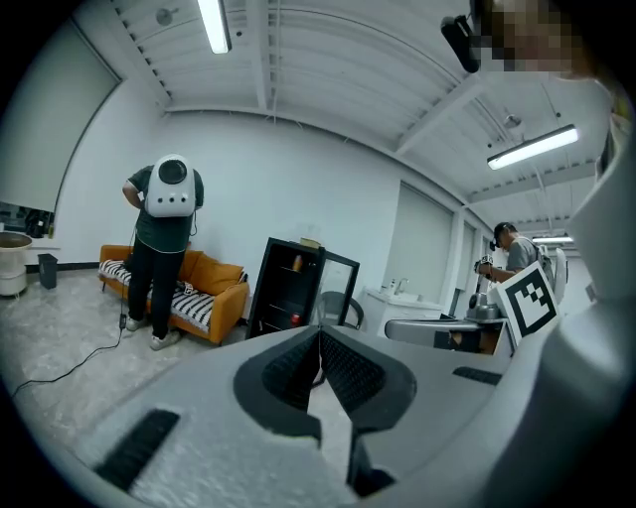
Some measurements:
Give the 3D distance separating point [234, 244] and point [336, 316]. (Unit: m)

~1.31 meters

What distance is point [299, 322] from the camera at? (Unit: m)

~1.06 meters

Quick one: depth of point [223, 142]? (Unit: m)

~1.53 meters

Tell me by how much point [438, 178] is farther from the camera than point [234, 244]. (Unit: m)

~0.45 meters

Straight-line distance, point [438, 178] to point [299, 322]? (Unit: m)

~2.96 meters

What depth would a depth sensor at the camera report for point [336, 316]? (Unit: m)

~1.00 meters

Taking 0.8 meters as the threshold, is point [374, 200] beyond it from the camera?

yes

